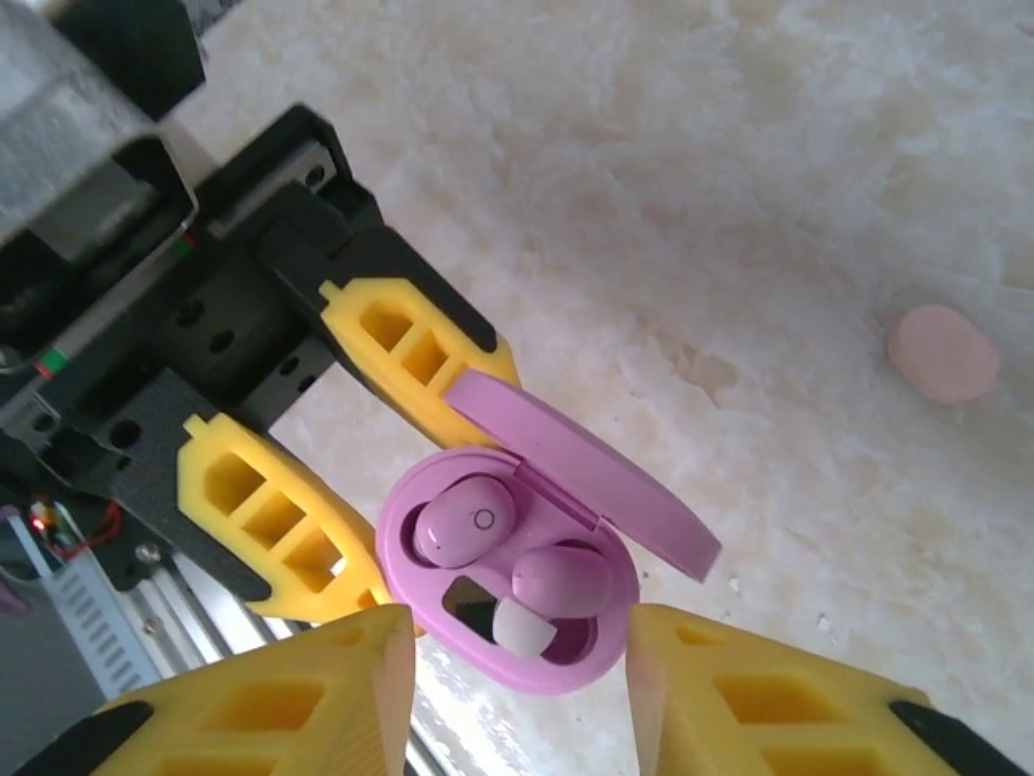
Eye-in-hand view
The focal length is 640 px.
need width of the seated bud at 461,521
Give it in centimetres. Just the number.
1.5

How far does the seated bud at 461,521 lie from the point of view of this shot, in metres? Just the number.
0.129

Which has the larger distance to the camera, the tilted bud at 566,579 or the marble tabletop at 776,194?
marble tabletop

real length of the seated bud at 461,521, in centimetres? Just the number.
2.2

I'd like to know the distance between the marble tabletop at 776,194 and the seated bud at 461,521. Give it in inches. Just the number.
14.9

